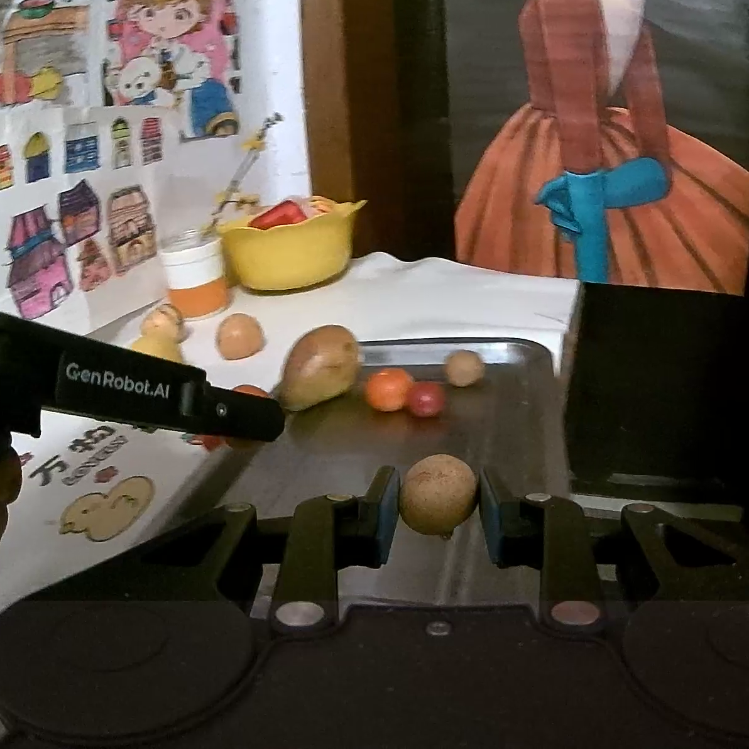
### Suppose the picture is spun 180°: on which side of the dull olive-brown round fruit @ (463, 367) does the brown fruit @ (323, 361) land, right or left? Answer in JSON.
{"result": "right"}

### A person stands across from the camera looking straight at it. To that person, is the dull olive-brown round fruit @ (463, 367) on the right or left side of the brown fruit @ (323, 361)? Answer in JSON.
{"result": "left"}

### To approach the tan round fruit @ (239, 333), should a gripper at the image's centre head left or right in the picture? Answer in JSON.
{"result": "left"}

